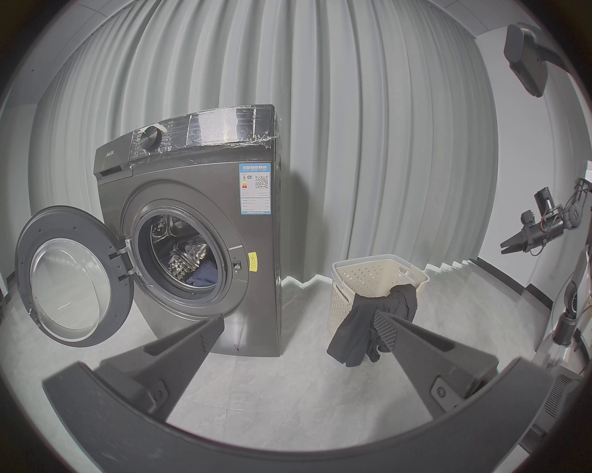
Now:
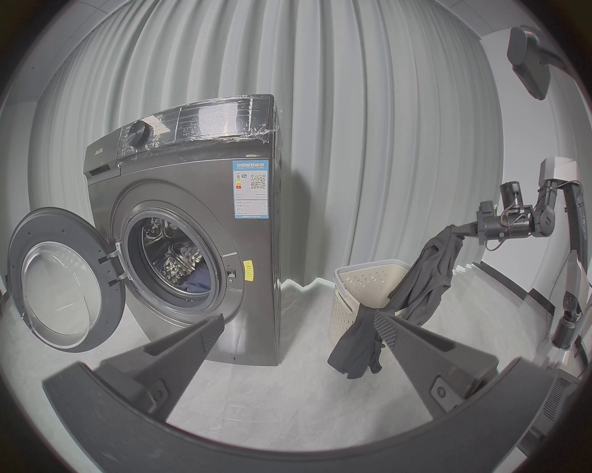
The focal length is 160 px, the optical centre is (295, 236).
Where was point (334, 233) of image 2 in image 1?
[331, 231]
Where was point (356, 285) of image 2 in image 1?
[353, 279]
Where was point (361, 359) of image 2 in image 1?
[358, 346]
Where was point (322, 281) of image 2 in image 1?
[321, 278]
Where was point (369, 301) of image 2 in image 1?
[365, 291]
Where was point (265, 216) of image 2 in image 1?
[268, 212]
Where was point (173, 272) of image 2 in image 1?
[178, 269]
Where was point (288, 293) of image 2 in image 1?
[289, 290]
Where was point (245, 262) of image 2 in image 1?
[250, 254]
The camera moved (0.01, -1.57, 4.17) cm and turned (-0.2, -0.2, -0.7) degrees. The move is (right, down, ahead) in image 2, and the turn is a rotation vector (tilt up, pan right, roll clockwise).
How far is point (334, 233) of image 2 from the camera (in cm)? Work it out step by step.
Match in image 1: (331, 231)
Lens distortion: small
Without the rotation = (331, 231) rotated by (0.2, 0.2, 0.7) degrees = (332, 231)
Parallax in x = 332 - 334 = -2 px, too small to triangulate
Depth by eye: about 95.1 cm
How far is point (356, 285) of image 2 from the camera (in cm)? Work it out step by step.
Match in image 1: (353, 279)
Lens distortion: small
Without the rotation = (353, 279) rotated by (0.2, 0.2, 0.7) degrees = (353, 279)
Parallax in y = 279 - 285 = -6 px, too small to triangulate
Depth by eye: about 66.4 cm
